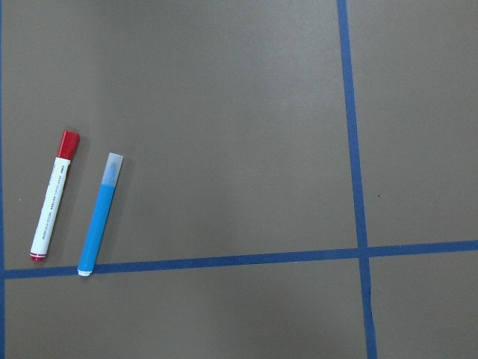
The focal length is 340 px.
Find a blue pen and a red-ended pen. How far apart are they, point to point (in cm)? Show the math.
Blue pen: pixel (115, 160), depth ≈ 37.2 cm
Red-ended pen: pixel (70, 138), depth ≈ 37.7 cm
Gap across the image ≈ 5.6 cm
Depth gap = 37.7 − 37.2 = 0.5 cm
Straight-line distance = √(gap across the image² + depth gap²) = √(5.6² + 0.5²) = 5.6 cm
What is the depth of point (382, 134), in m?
0.364
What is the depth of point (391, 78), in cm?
36.8
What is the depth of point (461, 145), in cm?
35.7
